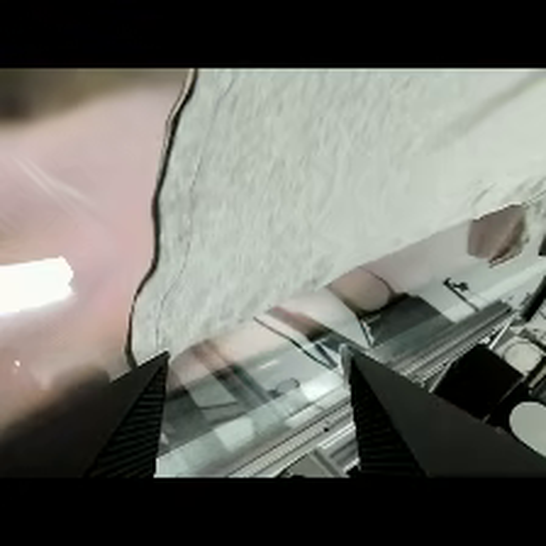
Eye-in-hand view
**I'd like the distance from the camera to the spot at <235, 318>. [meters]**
About 0.316 meters.

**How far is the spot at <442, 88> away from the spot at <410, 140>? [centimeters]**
About 3.0 centimeters.

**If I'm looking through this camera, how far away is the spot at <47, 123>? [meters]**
About 0.165 meters.

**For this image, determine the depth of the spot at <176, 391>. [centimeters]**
About 32.3 centimeters.

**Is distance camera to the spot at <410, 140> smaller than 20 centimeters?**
No.

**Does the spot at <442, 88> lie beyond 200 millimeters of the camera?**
Yes.

